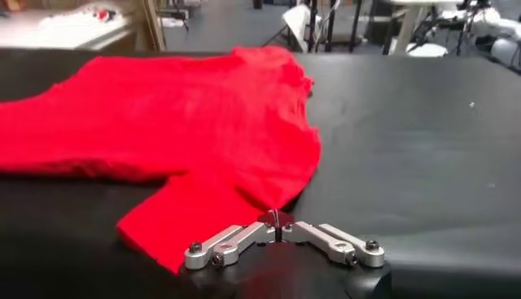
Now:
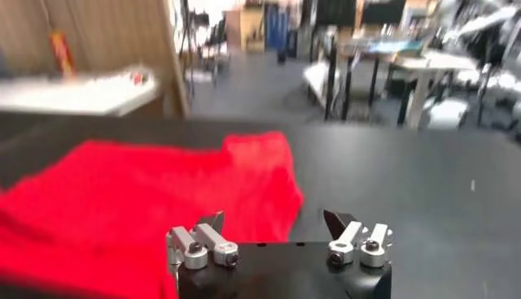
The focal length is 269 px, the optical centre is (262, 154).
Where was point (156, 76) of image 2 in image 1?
[125, 13]
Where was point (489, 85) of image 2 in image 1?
[476, 20]
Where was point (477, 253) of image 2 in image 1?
[478, 159]
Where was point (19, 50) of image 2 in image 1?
out of view
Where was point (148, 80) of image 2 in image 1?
[116, 16]
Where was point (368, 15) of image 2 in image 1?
out of view
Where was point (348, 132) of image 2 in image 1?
[343, 61]
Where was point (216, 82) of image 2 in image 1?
[188, 26]
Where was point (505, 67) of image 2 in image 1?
[491, 3]
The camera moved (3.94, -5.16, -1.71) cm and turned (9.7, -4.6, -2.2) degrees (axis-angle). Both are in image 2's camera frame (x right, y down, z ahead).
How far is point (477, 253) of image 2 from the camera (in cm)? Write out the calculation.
In image 1: (478, 159)
Lens distortion: small
With the camera's turn undone = (478, 159) rotated by (-9.7, 4.6, 2.2) degrees = (520, 217)
Parallax in x = 520 - 477 = 43 px
Pixels from centre = 520 - 262 = 258 px
Depth = (focal length * move right - pixels from centre * move ahead) / parallax = (269 * 3.94 - 258 * (-1.71)) / 43 = (1059.86 - (-441.18)) / 43 = 1501.04 / 43 = 34.9 cm
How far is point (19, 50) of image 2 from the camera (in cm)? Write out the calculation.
In image 1: out of view, so can't triangulate
Depth by eye ~ 157.7 cm
